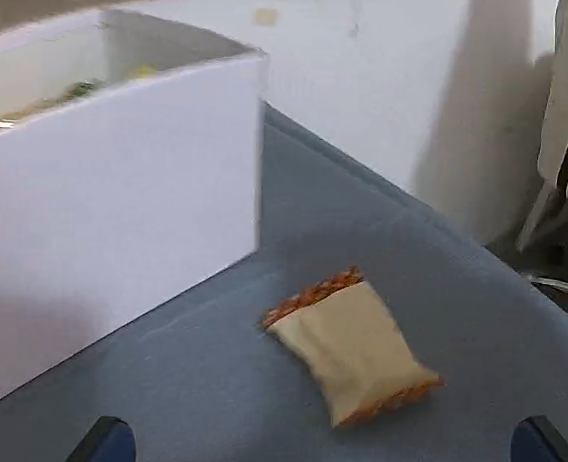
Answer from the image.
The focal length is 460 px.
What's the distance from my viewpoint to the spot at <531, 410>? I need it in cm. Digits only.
19.0
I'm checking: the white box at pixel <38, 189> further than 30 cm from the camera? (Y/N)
N
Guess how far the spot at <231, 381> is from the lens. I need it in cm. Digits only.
19.9
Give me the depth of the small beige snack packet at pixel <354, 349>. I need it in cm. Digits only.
20.0
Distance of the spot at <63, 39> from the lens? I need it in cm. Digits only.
30.1
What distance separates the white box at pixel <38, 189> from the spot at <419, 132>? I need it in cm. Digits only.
67.4
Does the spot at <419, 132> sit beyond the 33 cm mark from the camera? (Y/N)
Y
